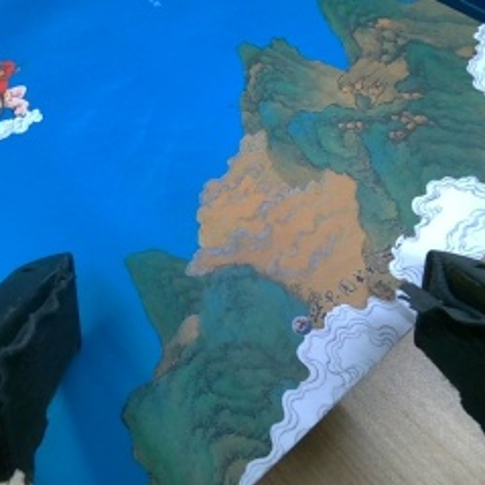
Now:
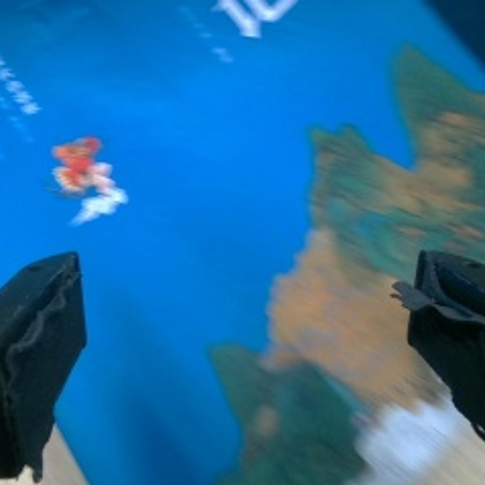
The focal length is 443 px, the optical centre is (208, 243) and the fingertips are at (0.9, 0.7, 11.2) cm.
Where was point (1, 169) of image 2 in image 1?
out of view
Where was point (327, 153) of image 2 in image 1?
[256, 63]
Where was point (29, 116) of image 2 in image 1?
out of view
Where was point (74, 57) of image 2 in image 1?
out of view
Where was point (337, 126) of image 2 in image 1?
[265, 39]
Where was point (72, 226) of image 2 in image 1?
out of view
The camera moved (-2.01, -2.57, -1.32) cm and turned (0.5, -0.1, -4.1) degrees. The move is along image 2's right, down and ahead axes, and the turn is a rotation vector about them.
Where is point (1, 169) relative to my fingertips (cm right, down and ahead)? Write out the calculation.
In image 1: out of view, so can't triangulate
Estimated depth ≈ 15.4 cm
Right of the camera = (x − centre x) × depth ÷ focal length = (1 − 208) × 15.4 ÷ 443 = -7.2 cm
Down from the camera = (y − centre y) × depth ÷ focal length = (169 − 243) × 15.4 ÷ 443 = -2.6 cm
From the fingertips = (right, down, depth) − fingertips = (-7.2, -2.6, 15.4) − (0.9, 0.7, 11.2) = (-8.1, -3.3, 4.2) cm
Is that point where the fingertips would close? no
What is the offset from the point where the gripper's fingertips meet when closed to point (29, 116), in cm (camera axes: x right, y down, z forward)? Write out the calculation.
In image 1: out of view, so can't triangulate
Estimated depth ≈ 16.8 cm
Right of the camera = (x − centre x) × depth ÷ focal length = (29 − 208) × 16.8 ÷ 443 = -6.8 cm
Down from the camera = (y − centre y) × depth ÷ focal length = (116 − 243) × 16.8 ÷ 443 = -4.8 cm
From the fingertips = (right, down, depth) − fingertips = (-6.8, -4.8, 16.8) − (0.9, 0.7, 11.2) = (-7.7, -5.5, 5.6) cm
Is that point where the fingertips would close? no
